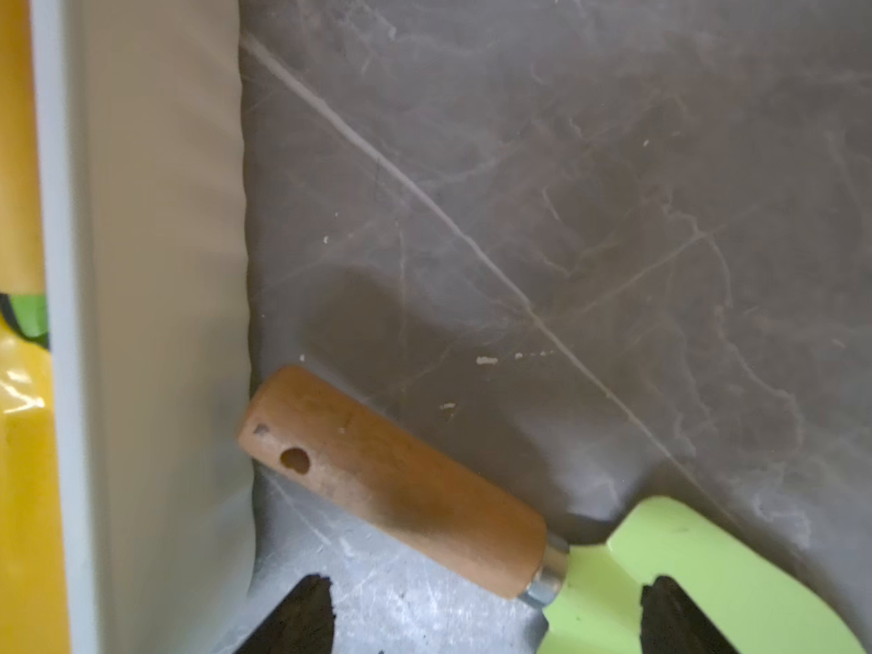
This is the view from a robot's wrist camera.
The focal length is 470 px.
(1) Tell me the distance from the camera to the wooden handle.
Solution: 10.8 centimeters.
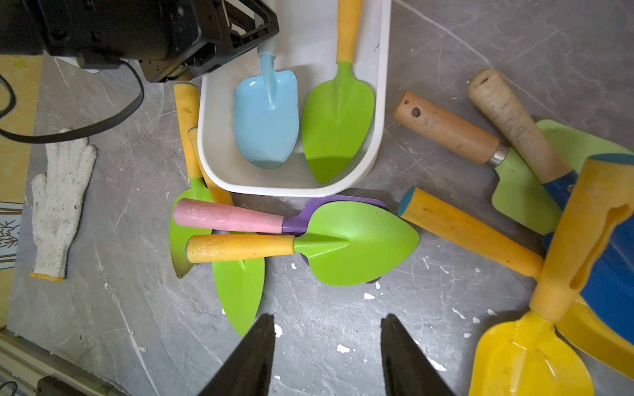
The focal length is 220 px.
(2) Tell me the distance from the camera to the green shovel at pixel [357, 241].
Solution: 20.7 centimeters.
